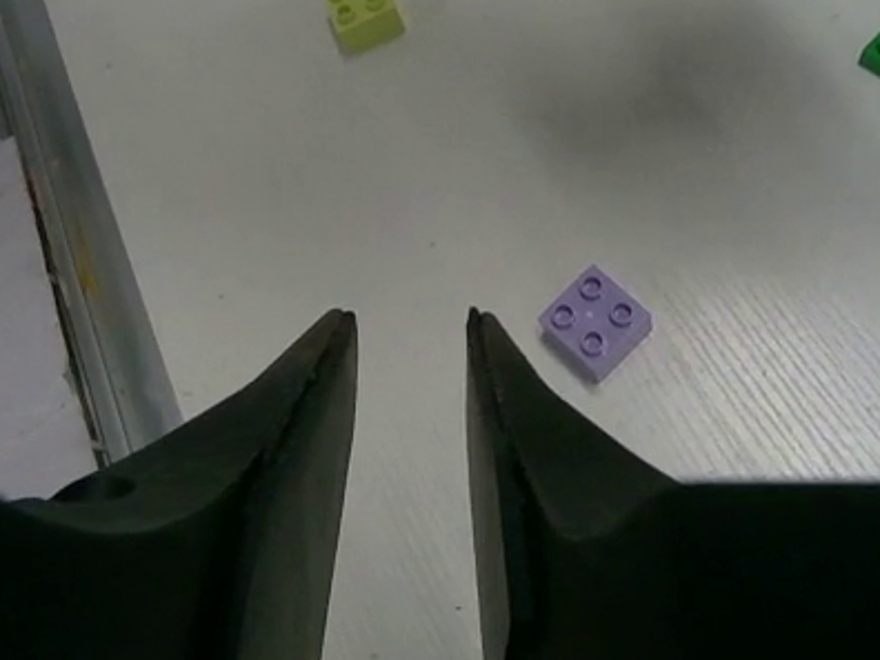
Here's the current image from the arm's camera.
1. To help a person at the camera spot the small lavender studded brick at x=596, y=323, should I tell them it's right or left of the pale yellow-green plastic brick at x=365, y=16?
right
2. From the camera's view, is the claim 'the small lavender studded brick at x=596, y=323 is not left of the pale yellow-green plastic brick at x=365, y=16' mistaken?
no
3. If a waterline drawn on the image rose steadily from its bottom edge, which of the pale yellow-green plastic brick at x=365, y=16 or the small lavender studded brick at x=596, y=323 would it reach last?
the pale yellow-green plastic brick
